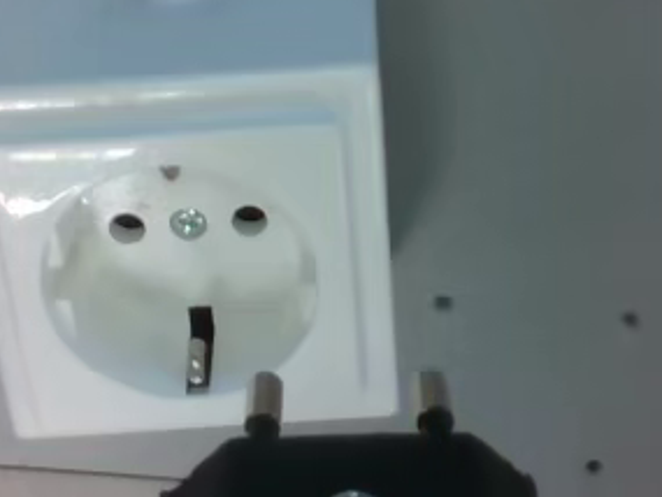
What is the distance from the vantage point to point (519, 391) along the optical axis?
27.7 centimetres

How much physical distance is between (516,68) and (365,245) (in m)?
0.055

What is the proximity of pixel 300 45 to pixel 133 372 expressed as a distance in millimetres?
57

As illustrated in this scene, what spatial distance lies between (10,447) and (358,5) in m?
0.126

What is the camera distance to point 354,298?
0.207 metres

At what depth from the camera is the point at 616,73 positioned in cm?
24.1

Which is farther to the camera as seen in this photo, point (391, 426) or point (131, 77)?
point (391, 426)

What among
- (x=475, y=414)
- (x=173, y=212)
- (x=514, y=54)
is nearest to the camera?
(x=173, y=212)

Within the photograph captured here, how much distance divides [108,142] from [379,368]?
2.18 inches

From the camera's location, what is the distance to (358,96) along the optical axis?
19.3cm

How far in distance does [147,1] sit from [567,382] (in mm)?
117

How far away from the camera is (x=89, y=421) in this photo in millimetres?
217

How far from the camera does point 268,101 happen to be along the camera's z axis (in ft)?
0.632

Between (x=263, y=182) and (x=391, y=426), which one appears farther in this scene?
(x=391, y=426)

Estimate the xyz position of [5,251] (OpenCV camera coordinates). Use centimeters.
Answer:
(-4.7, 0.1, 20.0)

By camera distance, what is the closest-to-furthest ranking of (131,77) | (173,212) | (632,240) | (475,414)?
(131,77) → (173,212) → (632,240) → (475,414)

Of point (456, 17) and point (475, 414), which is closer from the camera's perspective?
point (456, 17)

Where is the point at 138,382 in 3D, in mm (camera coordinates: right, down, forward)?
(-29, 21, 214)

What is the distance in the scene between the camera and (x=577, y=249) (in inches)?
10.24

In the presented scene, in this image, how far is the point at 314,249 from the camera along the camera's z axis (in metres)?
0.203

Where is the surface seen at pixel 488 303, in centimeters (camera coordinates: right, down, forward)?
(3.0, 1.1, 26.6)

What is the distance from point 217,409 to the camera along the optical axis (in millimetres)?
216

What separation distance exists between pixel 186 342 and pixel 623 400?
10.0 centimetres
